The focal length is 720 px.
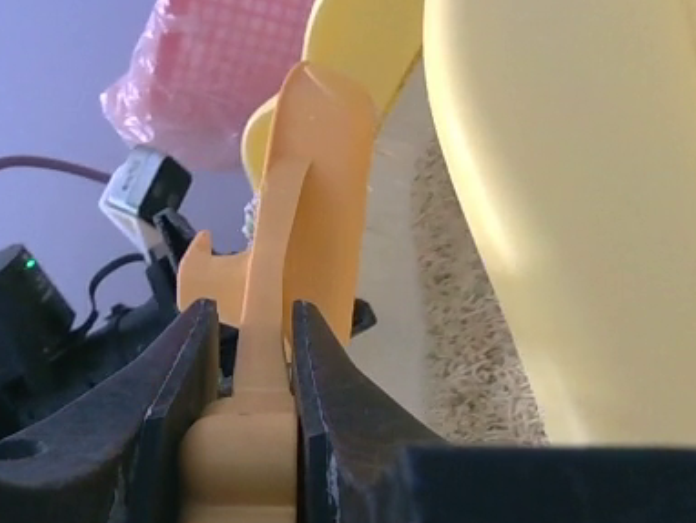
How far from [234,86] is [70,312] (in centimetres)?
16.8

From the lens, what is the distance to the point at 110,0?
0.864 meters

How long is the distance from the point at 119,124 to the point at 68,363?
172mm

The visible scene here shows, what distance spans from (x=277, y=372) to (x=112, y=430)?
2.8cm

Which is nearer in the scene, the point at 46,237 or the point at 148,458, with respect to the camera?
the point at 148,458

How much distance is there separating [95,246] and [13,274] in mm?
483

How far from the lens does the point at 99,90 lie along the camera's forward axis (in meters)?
0.847

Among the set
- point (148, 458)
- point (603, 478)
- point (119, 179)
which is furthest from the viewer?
point (119, 179)

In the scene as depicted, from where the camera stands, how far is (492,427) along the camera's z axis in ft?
1.153

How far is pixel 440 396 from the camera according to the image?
380 millimetres

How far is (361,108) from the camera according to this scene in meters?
0.212

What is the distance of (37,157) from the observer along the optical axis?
80.8 centimetres

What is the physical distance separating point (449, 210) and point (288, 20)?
0.150m

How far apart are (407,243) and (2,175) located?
0.602 meters

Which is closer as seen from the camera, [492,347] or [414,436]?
[414,436]

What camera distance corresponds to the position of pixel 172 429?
0.080 m

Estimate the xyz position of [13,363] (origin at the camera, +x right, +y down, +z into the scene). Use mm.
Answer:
(-177, 54, 367)

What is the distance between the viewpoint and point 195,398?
3.58 inches

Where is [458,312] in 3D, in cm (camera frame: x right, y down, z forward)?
(5.6, 2.6, 38.1)

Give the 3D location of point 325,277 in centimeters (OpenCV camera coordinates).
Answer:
(-0.7, 0.4, 19.8)

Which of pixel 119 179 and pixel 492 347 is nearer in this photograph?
pixel 492 347

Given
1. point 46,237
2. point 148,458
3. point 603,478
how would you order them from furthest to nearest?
point 46,237
point 148,458
point 603,478

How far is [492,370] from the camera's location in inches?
14.11
